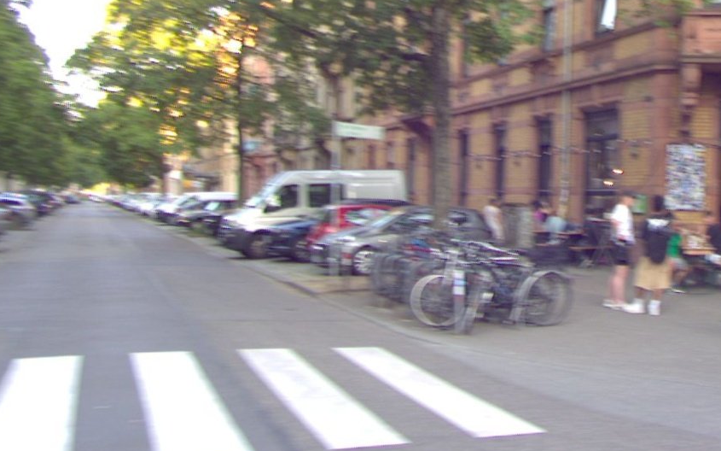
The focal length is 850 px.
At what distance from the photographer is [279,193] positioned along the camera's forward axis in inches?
957

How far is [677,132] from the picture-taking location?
1746 cm

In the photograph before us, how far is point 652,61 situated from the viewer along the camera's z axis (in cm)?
1754

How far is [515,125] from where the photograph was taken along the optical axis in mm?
24190

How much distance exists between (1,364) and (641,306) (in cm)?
795

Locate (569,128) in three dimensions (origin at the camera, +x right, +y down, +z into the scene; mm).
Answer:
(5374, -2399, 21191)

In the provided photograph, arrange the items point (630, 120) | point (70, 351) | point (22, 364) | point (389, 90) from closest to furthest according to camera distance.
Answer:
point (22, 364), point (70, 351), point (630, 120), point (389, 90)

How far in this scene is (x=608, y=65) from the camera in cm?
1945

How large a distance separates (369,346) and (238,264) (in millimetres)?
12804

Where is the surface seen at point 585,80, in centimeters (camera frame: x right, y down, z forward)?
(559, -346, 2038)

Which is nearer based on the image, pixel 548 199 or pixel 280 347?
pixel 280 347

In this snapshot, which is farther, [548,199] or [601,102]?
[548,199]

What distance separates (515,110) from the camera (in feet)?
79.4

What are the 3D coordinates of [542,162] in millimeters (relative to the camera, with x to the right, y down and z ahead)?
(5064, -1676, 23146)

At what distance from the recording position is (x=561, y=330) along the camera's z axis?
10057 millimetres

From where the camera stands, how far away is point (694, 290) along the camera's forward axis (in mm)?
13571

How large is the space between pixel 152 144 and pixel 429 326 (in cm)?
6214

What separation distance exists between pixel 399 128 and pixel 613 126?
12495mm

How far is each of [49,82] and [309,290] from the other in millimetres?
62592

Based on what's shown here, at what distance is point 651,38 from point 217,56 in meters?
25.6

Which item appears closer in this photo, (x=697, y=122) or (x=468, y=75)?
(x=697, y=122)

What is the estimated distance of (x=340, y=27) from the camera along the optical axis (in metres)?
16.4

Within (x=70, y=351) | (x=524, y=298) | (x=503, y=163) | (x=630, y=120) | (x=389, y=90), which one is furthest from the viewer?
(x=503, y=163)
